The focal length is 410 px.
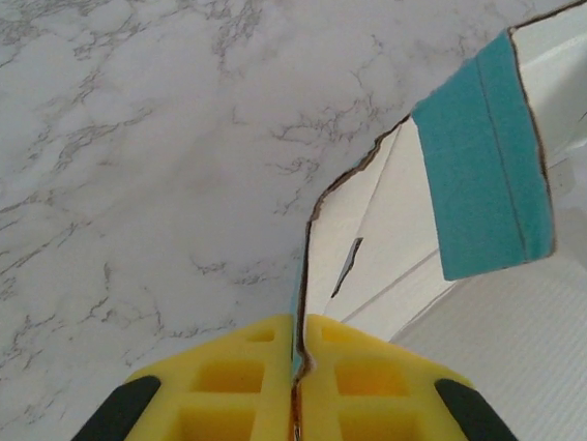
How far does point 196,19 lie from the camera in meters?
0.294

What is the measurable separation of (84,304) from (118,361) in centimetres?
3.2

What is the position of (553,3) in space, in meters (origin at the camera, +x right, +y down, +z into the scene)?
(0.287, -0.239, 0.437)

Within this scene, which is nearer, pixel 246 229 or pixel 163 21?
pixel 246 229

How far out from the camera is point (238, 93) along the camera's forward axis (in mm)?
272

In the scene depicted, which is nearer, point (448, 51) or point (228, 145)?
point (228, 145)

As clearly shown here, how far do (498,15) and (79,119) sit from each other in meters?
0.398

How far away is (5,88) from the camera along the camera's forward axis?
23.2cm

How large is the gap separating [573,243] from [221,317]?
0.248 metres

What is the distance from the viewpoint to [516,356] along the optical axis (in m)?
0.233

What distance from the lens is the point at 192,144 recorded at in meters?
0.246

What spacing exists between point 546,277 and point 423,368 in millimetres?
243

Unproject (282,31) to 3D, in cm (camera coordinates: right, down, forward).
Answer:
(-0.9, -14.7, 31.0)

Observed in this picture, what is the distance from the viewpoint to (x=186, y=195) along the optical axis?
0.230m

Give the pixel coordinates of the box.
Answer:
(377, 223)

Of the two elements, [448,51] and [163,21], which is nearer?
[163,21]

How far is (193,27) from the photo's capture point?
0.290 meters

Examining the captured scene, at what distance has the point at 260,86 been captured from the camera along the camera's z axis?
28.0 cm
